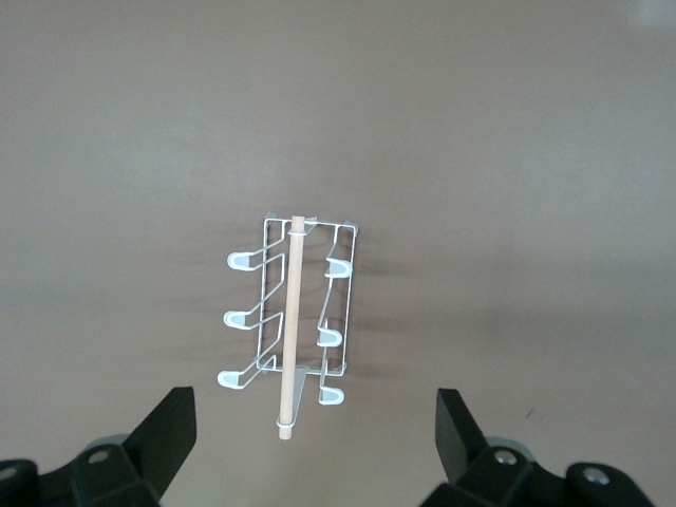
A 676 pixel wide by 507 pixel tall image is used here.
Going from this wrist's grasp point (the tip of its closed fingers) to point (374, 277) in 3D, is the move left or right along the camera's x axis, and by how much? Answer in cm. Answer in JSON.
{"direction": "right", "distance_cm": 6.0}

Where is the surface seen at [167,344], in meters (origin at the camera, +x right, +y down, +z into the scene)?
(-0.269, 0.134, 0.631)

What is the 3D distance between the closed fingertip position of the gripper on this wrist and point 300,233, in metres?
0.280

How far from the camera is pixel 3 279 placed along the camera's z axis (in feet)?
2.036

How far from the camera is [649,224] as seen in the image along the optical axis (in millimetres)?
594

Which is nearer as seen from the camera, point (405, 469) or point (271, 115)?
point (271, 115)

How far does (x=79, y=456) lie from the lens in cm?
10.3

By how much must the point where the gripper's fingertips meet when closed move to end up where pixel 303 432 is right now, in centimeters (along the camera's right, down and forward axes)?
(-4.9, 21.4, 48.2)

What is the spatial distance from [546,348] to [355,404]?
305mm

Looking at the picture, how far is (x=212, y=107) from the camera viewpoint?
58.3cm

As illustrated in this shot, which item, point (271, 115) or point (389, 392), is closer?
point (271, 115)

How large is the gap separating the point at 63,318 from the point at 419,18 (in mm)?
689

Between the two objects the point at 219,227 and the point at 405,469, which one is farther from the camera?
the point at 405,469

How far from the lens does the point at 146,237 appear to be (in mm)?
609

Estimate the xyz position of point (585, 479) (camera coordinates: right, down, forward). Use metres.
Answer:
(0.057, 0.052, 0.095)

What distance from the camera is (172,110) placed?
1.918 feet

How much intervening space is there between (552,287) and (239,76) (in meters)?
0.552

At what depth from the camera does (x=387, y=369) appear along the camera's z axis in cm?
63.0

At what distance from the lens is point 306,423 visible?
0.644 meters

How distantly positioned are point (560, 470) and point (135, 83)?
0.873 m

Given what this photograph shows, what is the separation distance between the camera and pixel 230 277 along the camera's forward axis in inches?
24.23

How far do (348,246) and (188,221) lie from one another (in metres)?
0.239

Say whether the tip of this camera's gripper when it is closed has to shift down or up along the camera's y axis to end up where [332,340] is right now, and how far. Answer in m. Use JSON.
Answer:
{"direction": "down", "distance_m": 0.030}

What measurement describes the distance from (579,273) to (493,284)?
5.04 inches

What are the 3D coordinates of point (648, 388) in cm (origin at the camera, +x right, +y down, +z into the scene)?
(47.3, 20.1, 62.5)
